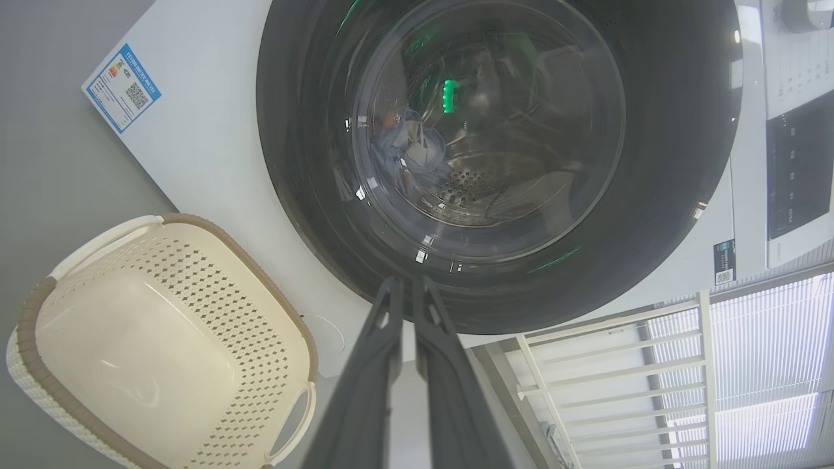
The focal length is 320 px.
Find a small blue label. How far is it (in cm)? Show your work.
Pixel: (122, 90)
Endpoints: (103, 67), (144, 111)
Size in pixels = √((144 − 103)² + (111 − 67)²) = 60 px
Real size ≈ 7.2 cm
Distance from the camera = focal length × real size / size in pixels = 320 × 7.2 / 60 = 38.4 cm
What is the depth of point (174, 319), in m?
0.440
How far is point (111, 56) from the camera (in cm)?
36.7
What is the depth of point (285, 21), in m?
0.297
